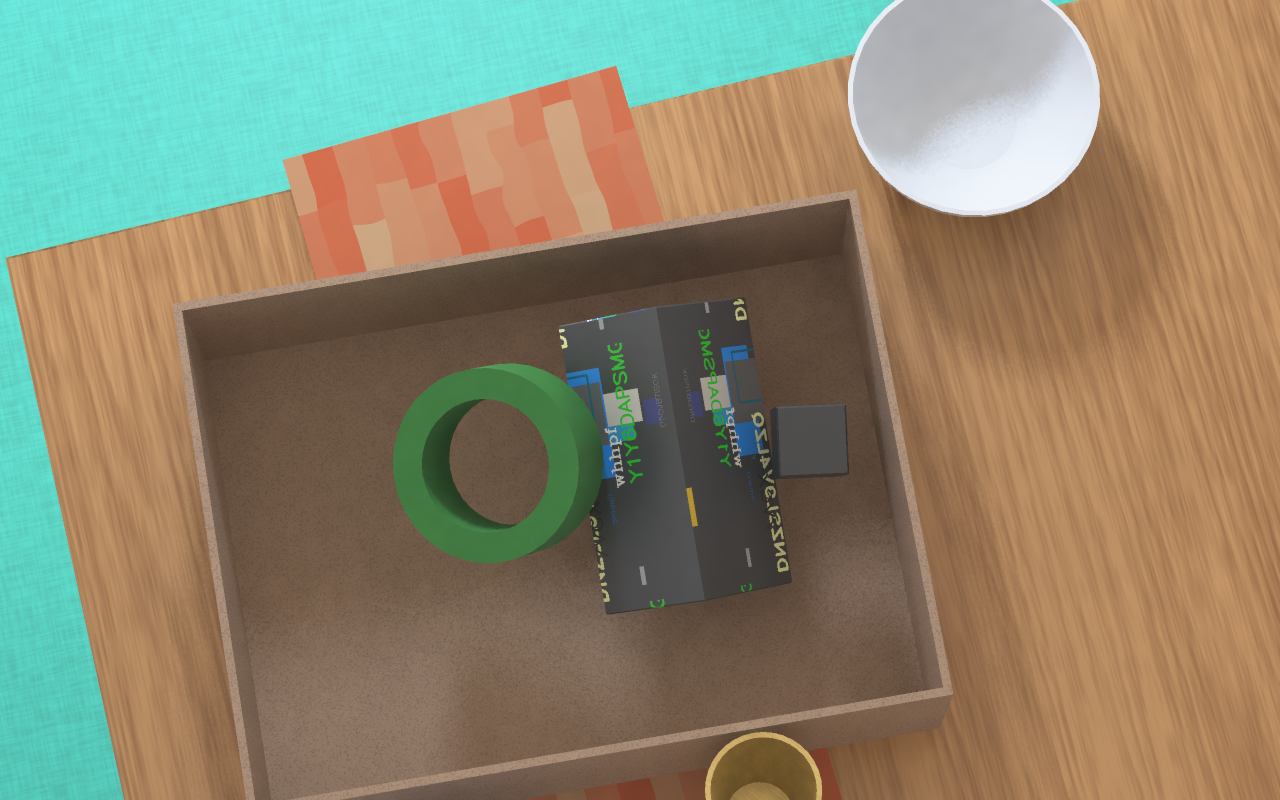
camera proximity the spot at (240,197) vs the cube located at (809,441): cube located at (809,441)
measured depth of the box located at (678,455) (m): 2.26
depth reading for the bowl located at (973,102) (m): 2.45
